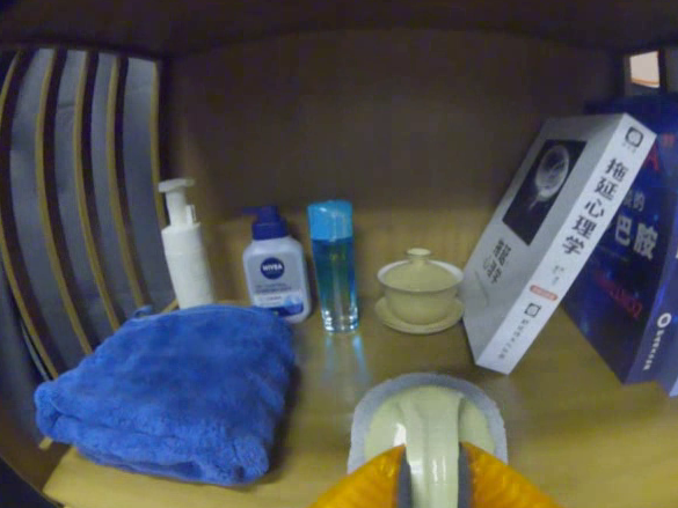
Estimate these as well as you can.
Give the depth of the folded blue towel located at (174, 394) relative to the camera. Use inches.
8.1 inches
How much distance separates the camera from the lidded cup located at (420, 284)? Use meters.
0.334 meters
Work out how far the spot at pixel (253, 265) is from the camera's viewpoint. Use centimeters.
38.7 centimeters
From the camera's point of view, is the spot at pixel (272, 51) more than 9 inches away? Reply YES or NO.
YES
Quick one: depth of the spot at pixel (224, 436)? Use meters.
0.182 meters
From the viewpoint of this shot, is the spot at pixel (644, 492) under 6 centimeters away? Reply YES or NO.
NO
